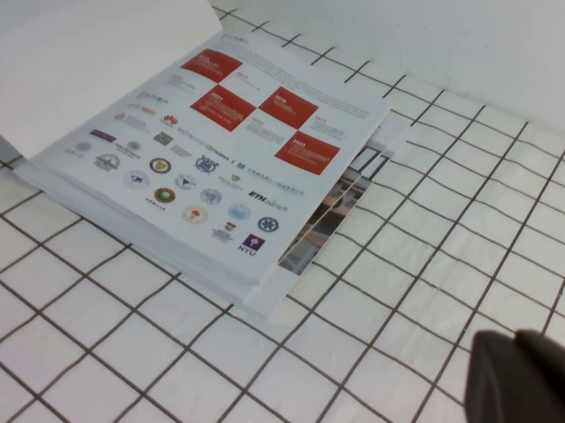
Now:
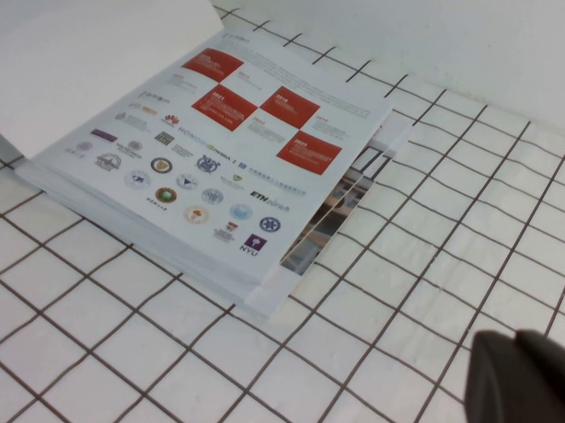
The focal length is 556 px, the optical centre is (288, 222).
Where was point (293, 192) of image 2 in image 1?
[291, 192]
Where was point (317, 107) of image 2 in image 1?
[316, 107]
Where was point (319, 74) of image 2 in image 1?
[318, 74]
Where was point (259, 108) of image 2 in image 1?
[257, 108]
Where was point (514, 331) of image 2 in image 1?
[512, 331]
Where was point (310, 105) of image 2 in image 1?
[309, 105]
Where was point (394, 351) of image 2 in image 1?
[391, 351]
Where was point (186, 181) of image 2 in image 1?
[184, 181]
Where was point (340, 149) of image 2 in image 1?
[338, 149]
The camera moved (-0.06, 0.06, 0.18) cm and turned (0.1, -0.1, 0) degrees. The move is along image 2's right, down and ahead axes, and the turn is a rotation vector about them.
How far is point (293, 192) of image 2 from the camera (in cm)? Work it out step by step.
Same point in image 1: (291, 192)
Lens distortion: small
With the camera's turn undone = (291, 192) rotated by (-0.1, 0.1, 0) degrees = (292, 193)
Parallax in x = 292 - 293 = -1 px, too small to triangulate
Depth: about 47.1 cm
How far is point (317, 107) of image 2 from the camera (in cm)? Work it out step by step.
Same point in image 1: (316, 107)
Lens distortion: small
With the camera's turn undone = (316, 107) rotated by (-0.1, 0.1, 0) degrees = (317, 108)
Parallax in y = 108 - 107 = 1 px, too small to triangulate
Depth: about 56.3 cm
